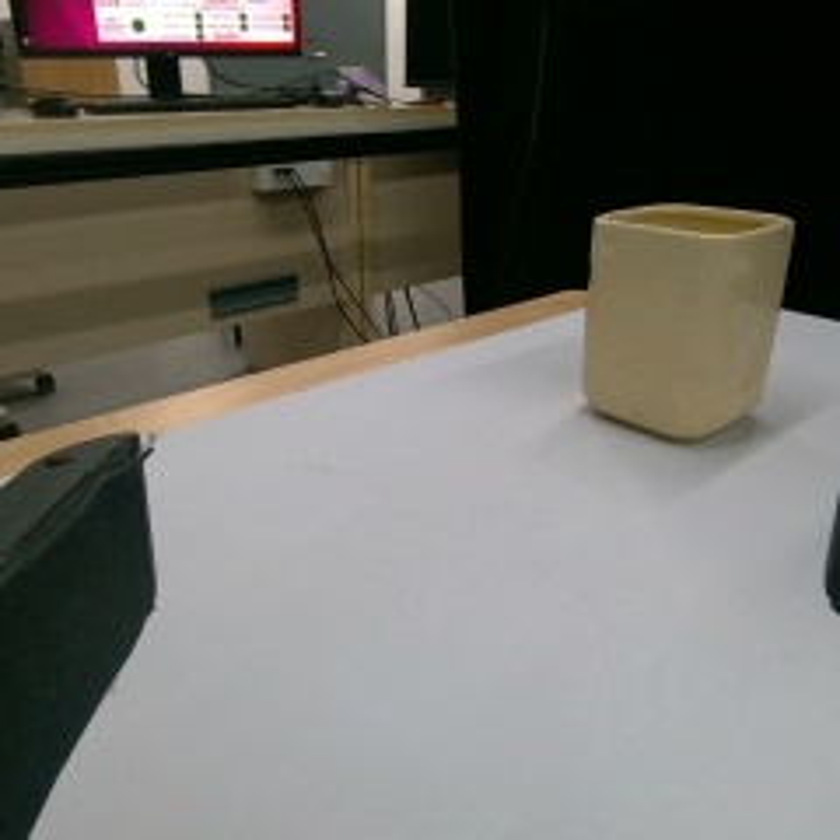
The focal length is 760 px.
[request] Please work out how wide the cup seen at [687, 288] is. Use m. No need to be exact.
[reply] roughly 0.10 metres
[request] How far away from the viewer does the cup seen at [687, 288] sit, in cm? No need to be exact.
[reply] roughly 36 centimetres
